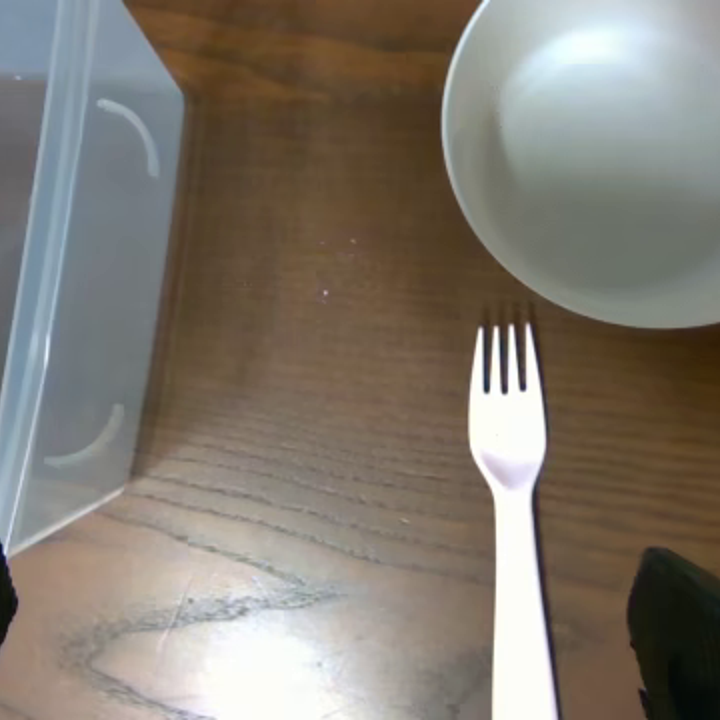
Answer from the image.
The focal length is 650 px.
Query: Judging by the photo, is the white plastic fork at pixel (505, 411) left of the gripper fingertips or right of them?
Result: Right.
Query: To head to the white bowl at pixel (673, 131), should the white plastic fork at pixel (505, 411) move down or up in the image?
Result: Up.
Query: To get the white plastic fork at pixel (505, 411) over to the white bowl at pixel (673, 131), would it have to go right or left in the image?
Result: Right.
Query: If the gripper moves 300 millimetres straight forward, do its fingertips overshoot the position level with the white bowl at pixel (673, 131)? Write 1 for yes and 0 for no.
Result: 1
